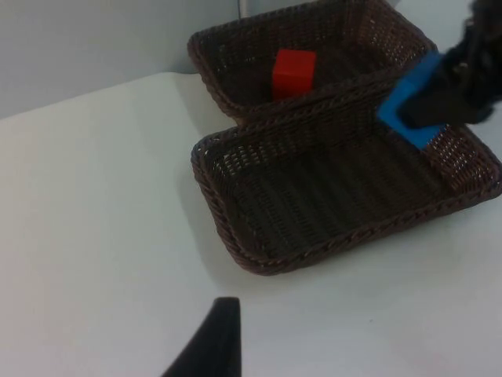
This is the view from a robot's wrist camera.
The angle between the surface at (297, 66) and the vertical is 88 degrees.
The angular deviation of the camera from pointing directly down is 41 degrees.
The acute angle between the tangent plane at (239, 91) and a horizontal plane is 0 degrees.
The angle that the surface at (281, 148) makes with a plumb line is 18 degrees.
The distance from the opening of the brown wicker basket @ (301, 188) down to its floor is 52 mm.
